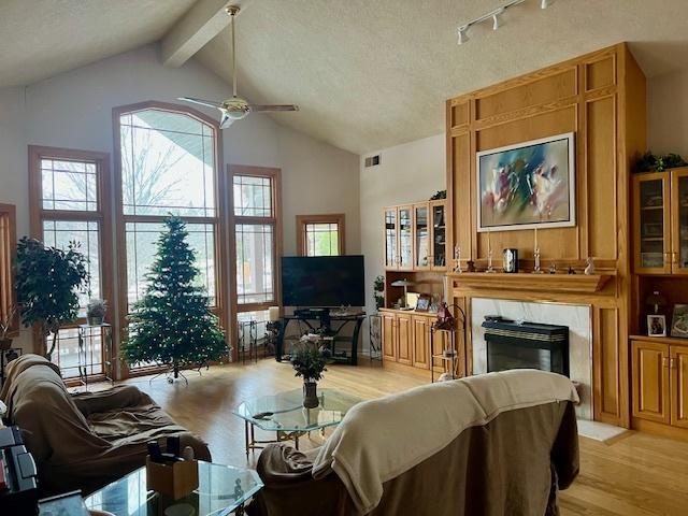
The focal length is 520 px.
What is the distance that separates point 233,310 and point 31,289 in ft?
9.55

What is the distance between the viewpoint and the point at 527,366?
5.47 metres

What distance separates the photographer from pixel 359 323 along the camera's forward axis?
7891mm

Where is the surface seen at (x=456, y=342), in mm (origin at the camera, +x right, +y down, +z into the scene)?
(1366, 1026, 6273)

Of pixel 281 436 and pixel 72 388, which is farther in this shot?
pixel 72 388

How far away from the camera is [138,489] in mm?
2584

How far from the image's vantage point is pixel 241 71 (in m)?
7.48

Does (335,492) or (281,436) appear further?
(281,436)

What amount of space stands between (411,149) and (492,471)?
5827 millimetres

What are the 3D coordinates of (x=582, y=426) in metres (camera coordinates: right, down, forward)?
(2.21, 1.56, 4.79)

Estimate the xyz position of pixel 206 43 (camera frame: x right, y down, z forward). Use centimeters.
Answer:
(-189, -296, 711)

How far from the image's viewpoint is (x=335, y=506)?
6.86ft

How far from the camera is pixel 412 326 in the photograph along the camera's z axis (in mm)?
7000

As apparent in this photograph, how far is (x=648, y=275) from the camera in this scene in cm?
488

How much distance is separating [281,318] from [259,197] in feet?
6.56

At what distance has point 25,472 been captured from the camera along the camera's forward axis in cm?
153

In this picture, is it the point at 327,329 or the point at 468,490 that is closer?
the point at 468,490

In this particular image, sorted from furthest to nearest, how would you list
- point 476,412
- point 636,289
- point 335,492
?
1. point 636,289
2. point 476,412
3. point 335,492

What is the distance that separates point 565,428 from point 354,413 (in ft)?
4.84

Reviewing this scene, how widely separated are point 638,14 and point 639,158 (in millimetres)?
1250

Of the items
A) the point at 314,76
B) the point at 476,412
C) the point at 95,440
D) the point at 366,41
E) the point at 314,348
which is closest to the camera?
the point at 476,412

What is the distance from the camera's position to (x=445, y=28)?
5184mm

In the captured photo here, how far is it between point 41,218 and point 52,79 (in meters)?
1.78
